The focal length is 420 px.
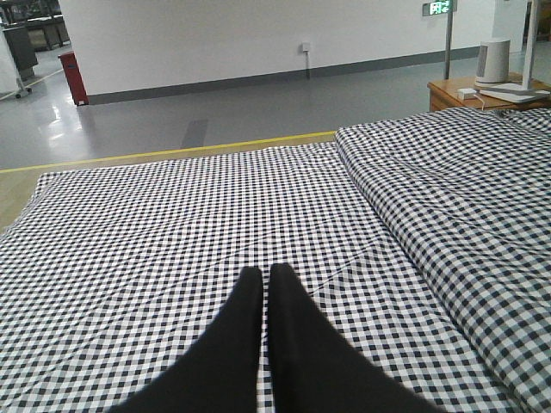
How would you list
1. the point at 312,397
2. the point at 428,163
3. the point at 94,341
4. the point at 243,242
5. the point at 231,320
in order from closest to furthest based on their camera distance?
the point at 312,397
the point at 231,320
the point at 94,341
the point at 243,242
the point at 428,163

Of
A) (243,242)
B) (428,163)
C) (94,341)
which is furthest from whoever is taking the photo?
(428,163)

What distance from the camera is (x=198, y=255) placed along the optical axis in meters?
0.947

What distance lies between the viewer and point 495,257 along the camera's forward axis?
0.702 metres

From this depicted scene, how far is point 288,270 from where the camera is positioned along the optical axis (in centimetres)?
11.2

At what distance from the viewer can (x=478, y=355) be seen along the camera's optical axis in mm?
617

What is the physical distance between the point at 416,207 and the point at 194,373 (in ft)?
2.899

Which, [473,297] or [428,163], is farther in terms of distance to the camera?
[428,163]

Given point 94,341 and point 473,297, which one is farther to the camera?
point 94,341

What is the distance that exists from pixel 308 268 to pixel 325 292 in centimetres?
8.4

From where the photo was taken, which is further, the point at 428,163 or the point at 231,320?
the point at 428,163

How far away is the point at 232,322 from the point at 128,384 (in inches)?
26.16

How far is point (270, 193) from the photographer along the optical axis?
3.902 ft

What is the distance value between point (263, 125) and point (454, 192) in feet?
8.674

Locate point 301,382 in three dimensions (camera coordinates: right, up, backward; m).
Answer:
(0.006, -0.029, -0.065)

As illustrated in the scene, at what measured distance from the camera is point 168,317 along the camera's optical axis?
77.9 centimetres

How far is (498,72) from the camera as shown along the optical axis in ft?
5.968

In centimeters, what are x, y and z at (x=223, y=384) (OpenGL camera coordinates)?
(-0.6, -3.0, -6.5)

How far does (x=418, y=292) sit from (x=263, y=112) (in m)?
3.205

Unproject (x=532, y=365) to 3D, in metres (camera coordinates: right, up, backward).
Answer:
(0.326, -0.215, -0.523)

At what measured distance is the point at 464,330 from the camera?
0.645m

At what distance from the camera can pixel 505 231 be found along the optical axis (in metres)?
0.764

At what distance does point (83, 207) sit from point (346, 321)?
0.864 meters
